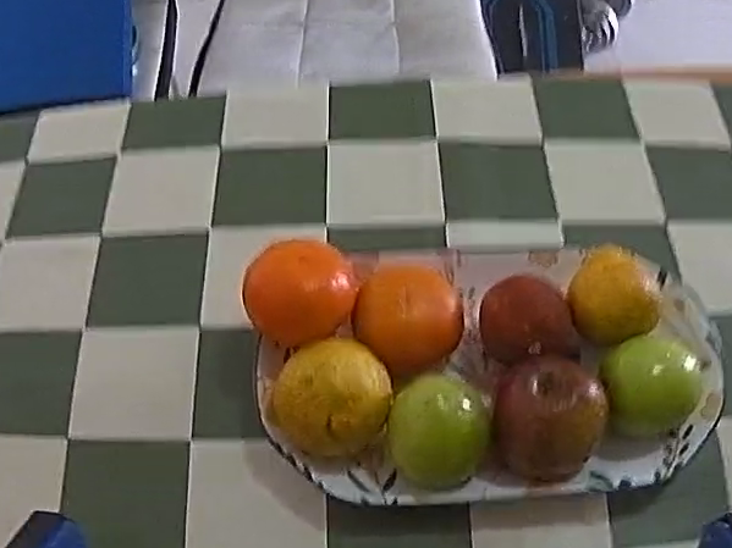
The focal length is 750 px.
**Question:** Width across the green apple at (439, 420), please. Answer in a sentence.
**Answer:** Side to side, the width of the green apple at (439, 420) is about 5.2 centimeters.

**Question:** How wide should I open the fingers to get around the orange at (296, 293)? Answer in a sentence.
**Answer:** The orange at (296, 293) is roughly 6.2 centimeters across.

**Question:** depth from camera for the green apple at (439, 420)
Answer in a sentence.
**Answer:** The estimated depth of the green apple at (439, 420) from the camera is 36.5 centimeters.

